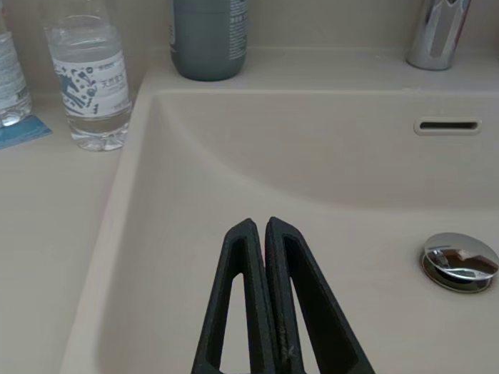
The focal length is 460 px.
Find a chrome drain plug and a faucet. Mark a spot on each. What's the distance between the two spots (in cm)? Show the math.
Chrome drain plug: at (462, 262), depth: about 41.9 cm
Faucet: at (436, 36), depth: about 45.8 cm
Gap in the image plane: about 22.8 cm
Depth gap = 45.8 - 41.9 = 3.9 cm
Distance = sqrt(gap in the image plane^2 + depth gap^2) = sqrt(22.8^2 + 3.9^2) = 23.1 cm
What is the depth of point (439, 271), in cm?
41.7
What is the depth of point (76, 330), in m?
0.22
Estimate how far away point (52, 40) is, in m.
0.39
